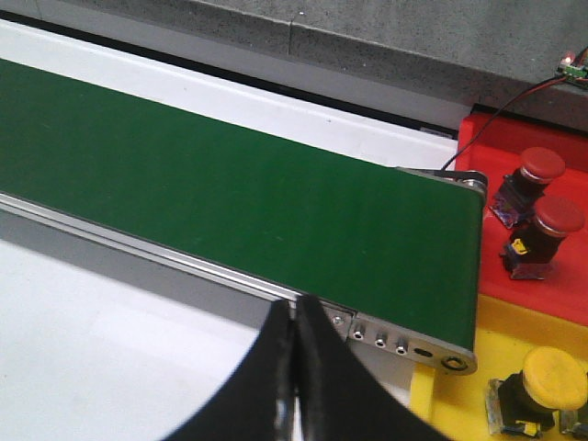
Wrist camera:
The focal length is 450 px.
To bring the red button at (542, 163) and the gripper together by moving only the gripper, which way should it go in the camera view: left or right?
Options: left | right
Answer: right
Suppose a cable pulls the red button at (542, 163) and the yellow button at (554, 378) toward the lens at the same speed. Does the yellow button at (554, 378) arrive first?
Options: no | yes
Answer: yes
Starting at the camera, which would the arm touch after the longer straight move, the yellow button at (554, 378) or the red button at (542, 163)?
Options: the red button | the yellow button
Answer: the red button
A horizontal line sweeps up the photo from the bottom edge. Which of the red button at (542, 163) or the yellow button at (554, 378) does it touch first?
Options: the yellow button | the red button
Answer: the yellow button
If the camera had to dodge the yellow tray at (447, 401), which way should it dodge, right or left?
Options: right | left
Answer: left
